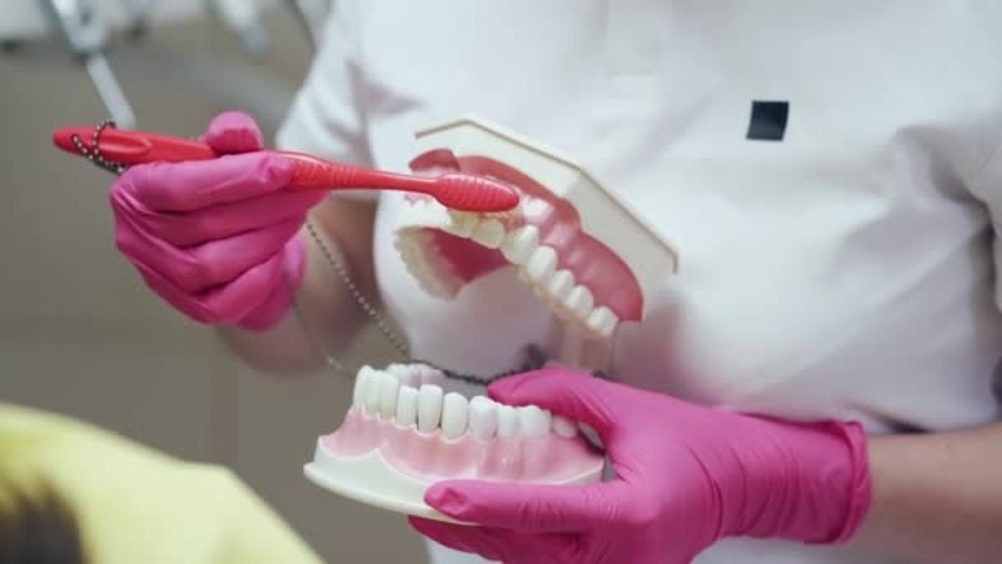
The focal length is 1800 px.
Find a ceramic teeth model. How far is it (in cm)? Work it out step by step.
Position in the image: (440, 441)
Endpoints: (318, 441), (602, 457)
Span in the image = √((602 - 318)² + (457 - 441)²) = 284 px
Actual span ≈ 11.9 cm
Depth = focal length × actual span / span in the image = 1800 × 11.9 / 284 = 75.4 cm
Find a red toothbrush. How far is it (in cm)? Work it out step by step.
Position in the image: (304, 175)
Endpoints: (53, 136), (518, 198)
Span in the image = √((518 - 53)² + (198 - 136)²) = 469 px
Actual span ≈ 20.0 cm
Depth = focal length × actual span / span in the image = 1800 × 20.0 / 469 = 76.8 cm
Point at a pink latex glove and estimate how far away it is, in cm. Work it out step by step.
Position in the image: (216, 228)
Endpoints: (172, 164), (279, 319)
Span in the image = √((279 - 172)² + (319 - 164)²) = 188 px
Actual span ≈ 8.7 cm
Depth = focal length × actual span / span in the image = 1800 × 8.7 / 188 = 83.3 cm
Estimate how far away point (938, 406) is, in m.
0.813
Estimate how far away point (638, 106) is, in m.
0.822
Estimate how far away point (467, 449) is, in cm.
74.7
